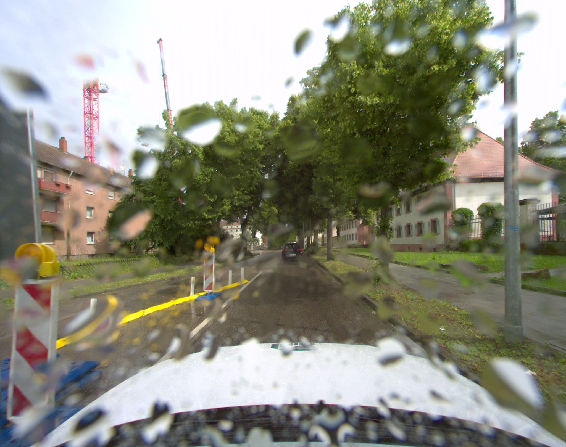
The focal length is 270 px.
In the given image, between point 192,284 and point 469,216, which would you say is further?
point 469,216

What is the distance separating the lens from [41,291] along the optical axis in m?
2.20

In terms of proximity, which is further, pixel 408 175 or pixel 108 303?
pixel 408 175

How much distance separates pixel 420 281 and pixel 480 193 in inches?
906

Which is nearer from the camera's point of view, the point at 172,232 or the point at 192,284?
the point at 192,284

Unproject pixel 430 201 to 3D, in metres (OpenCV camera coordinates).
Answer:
(15.98, -2.28, 28.71)

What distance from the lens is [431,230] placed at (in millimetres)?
28604

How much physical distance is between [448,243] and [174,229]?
27.8 meters

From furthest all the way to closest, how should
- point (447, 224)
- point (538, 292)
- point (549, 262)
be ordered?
point (447, 224) → point (549, 262) → point (538, 292)

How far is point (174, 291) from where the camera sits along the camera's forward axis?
730 centimetres

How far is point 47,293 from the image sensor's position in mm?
2191

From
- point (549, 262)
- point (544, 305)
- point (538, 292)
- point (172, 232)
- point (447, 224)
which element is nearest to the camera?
point (544, 305)

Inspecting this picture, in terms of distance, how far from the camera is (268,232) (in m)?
70.6

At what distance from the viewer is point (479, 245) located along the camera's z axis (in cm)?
2081

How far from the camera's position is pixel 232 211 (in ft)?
65.9

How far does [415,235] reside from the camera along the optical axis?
3238 centimetres

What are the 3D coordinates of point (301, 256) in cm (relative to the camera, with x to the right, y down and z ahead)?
(151, 258, 2101)

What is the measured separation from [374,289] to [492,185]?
84.8 feet

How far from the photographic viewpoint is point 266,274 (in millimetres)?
12239

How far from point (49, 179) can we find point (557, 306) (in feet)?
122

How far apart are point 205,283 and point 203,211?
478 inches

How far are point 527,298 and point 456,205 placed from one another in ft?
76.4

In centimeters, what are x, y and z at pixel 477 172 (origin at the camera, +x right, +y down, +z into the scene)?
(1861, -477, 2550)
